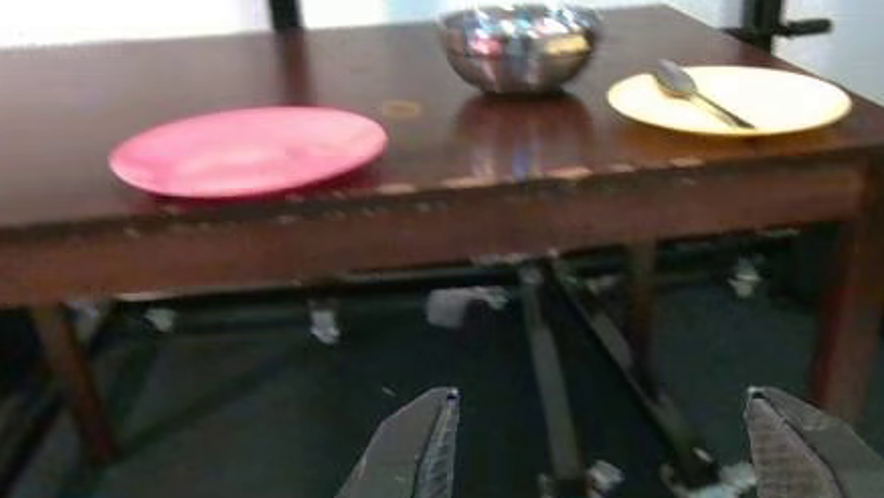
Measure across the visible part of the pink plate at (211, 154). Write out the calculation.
Physical span ≈ 19.7 cm
Opposite edges: (110, 164), (386, 139)
Span in the image = sqrt((386 - 110)^2 + (164 - 139)^2) = 277 px
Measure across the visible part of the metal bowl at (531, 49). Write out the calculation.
Physical span ≈ 13.6 cm
Opposite edges: (446, 49), (591, 49)
Span in the image = 591 - 446 = 145 px
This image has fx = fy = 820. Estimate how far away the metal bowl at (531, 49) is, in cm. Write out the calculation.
Distance = focal length * physical span / span in the image = 820 * 13.6 / 145 = 76.9 cm
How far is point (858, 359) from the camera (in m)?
0.74
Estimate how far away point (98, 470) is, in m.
1.25
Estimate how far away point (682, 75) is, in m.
0.75
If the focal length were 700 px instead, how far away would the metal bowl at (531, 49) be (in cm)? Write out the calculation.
Distance = focal length * physical span / span in the image = 700 * 13.6 / 145 = 65.7 cm
